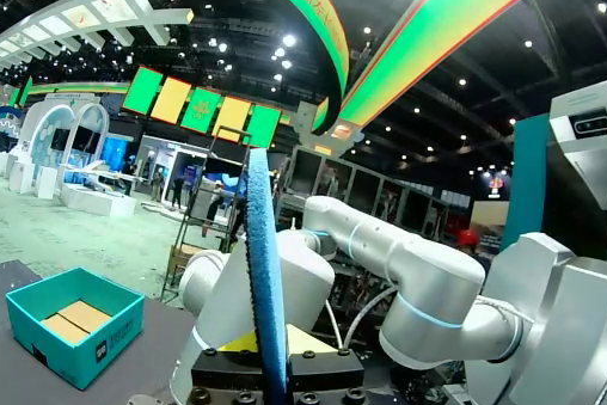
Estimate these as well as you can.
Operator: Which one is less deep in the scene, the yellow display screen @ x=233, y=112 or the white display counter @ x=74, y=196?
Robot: white display counter
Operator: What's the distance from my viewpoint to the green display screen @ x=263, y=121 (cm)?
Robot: 653.0
